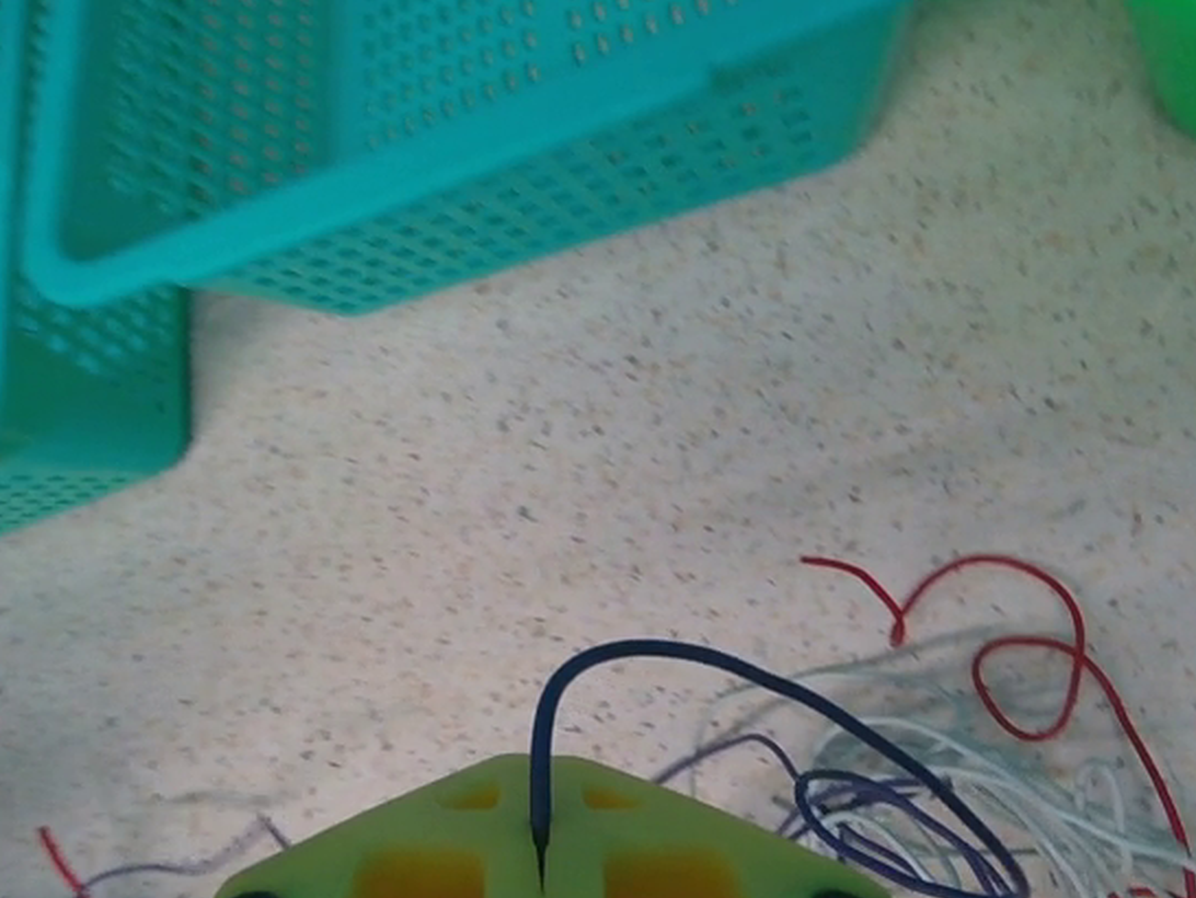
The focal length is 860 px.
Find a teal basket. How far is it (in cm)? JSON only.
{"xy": [349, 130], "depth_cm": 34.3}
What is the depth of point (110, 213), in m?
0.26
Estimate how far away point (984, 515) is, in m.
0.22
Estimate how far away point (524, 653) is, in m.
0.26
